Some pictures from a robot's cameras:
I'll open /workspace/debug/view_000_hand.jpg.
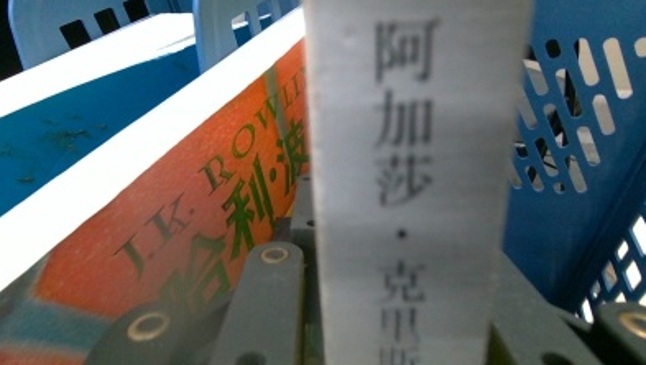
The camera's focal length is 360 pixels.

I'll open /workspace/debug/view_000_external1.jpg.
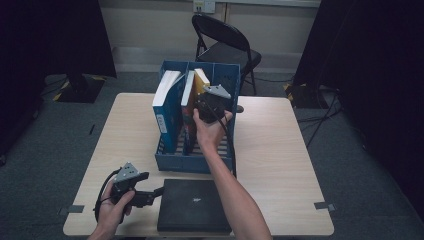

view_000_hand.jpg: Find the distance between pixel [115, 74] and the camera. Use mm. From the look of it, pixel [115, 74] is 120 millimetres from the camera.
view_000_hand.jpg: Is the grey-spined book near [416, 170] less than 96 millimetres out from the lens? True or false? true
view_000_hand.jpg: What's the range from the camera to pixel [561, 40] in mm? Pixel [561, 40] appears at a camera distance of 160 millimetres.
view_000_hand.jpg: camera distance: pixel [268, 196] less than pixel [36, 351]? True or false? false
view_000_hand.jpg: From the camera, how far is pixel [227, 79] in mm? In camera coordinates, pixel [227, 79] has a depth of 106 millimetres.
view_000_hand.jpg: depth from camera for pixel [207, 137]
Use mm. The z-distance from the camera to pixel [207, 137] is 92 millimetres.
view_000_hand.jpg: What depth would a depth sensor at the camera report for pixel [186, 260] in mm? Pixel [186, 260] has a depth from the camera of 91 millimetres.
